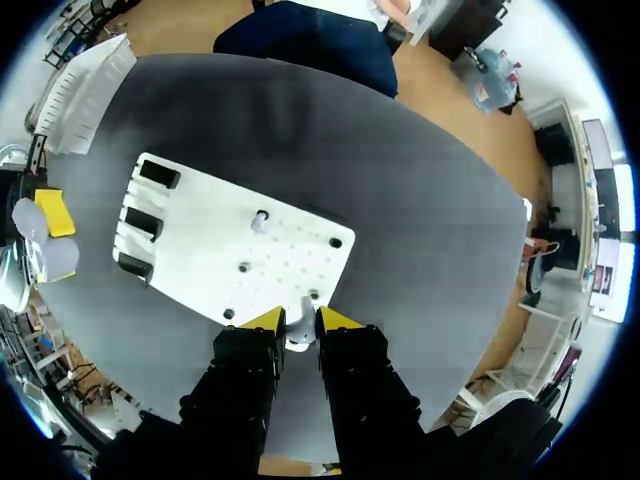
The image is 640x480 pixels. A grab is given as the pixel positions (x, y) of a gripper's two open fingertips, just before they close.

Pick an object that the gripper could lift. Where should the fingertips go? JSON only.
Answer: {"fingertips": [[157, 192], [170, 159]]}

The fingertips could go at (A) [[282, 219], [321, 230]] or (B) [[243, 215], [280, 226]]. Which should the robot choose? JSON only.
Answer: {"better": "B", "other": "misses"}

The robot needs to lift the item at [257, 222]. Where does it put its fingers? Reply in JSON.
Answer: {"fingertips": [[246, 217], [276, 225]]}

